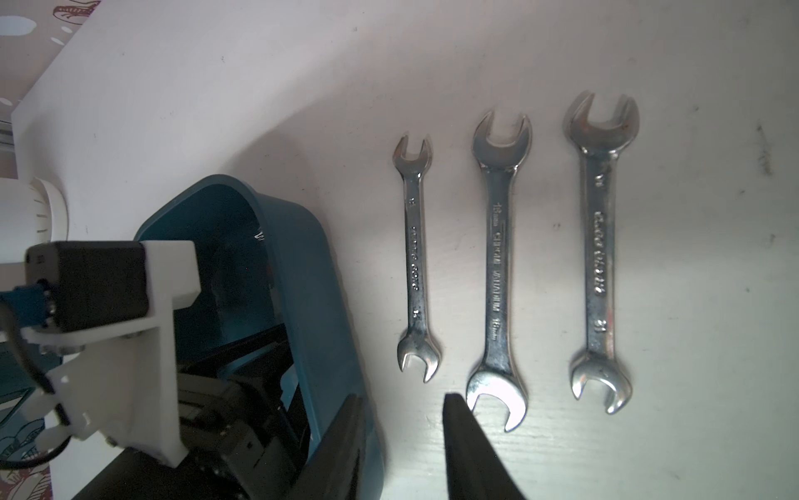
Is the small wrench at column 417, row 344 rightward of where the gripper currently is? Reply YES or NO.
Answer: YES
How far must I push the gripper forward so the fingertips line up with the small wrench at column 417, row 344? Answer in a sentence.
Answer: The approach depth from the fingertips to the small wrench at column 417, row 344 is about 0.077 metres.
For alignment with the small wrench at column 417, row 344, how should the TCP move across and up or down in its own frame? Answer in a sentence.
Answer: To line the gripper up with the small wrench at column 417, row 344 in its own frame, it should move 0.011 metres to the right and 0.048 metres down.
